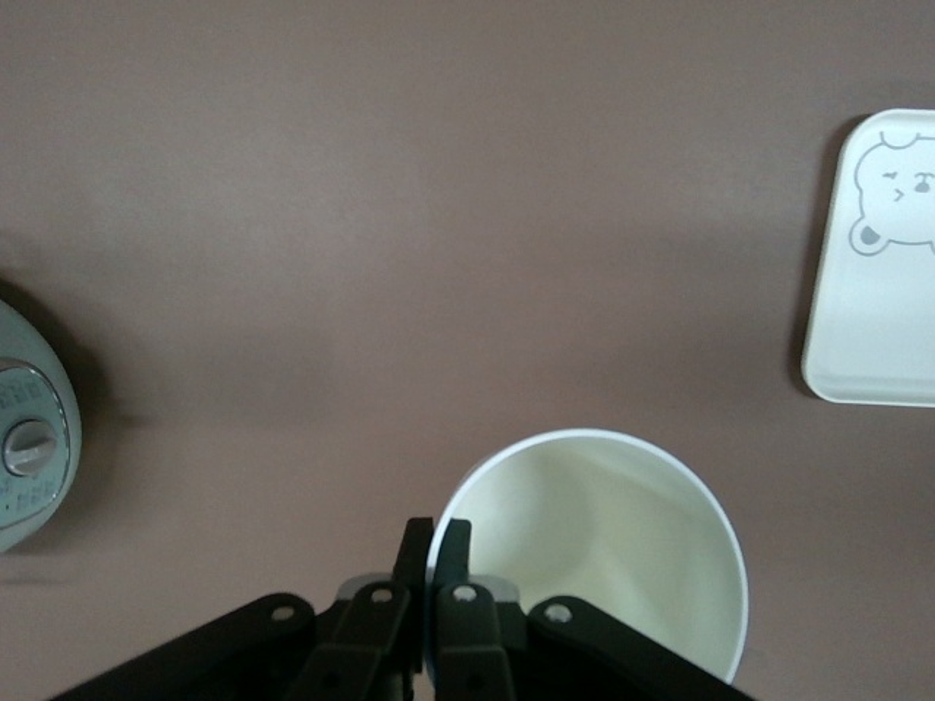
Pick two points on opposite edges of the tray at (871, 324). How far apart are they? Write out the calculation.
Physical size ≈ 21.9 cm
Opposite edges: (868, 119), (868, 403)
Apparent size = 403 − 119 = 284 px
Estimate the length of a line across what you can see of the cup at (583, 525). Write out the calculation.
Physical size ≈ 8.1 cm
Opposite edges: (462, 482), (747, 583)
Apparent size = √((747 − 462)² + (583 − 482)²) = 302 px
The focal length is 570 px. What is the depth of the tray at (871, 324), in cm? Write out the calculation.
Distance = focal length × physical size / apparent size = 570 × 21.9 / 284 = 44.0 cm
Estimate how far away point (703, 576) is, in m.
0.16
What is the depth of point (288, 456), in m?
0.49
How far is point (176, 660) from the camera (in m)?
0.10
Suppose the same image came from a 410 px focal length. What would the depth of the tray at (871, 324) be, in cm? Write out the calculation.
Distance = focal length × physical size / apparent size = 410 × 21.9 / 284 = 31.6 cm
